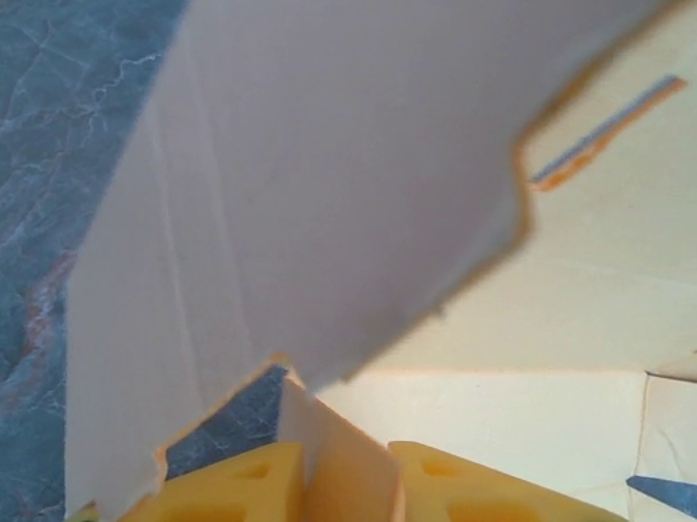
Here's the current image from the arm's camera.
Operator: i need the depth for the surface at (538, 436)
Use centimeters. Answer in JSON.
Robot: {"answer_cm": 18.2}
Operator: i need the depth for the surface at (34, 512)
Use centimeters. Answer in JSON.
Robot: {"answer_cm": 14.1}
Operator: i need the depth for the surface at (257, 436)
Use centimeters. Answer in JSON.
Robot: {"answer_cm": 16.9}
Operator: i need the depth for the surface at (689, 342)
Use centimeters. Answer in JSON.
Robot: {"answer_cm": 16.5}
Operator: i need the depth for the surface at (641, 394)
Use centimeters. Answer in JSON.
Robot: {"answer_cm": 19.7}
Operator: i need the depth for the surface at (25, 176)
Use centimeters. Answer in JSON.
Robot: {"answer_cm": 16.9}
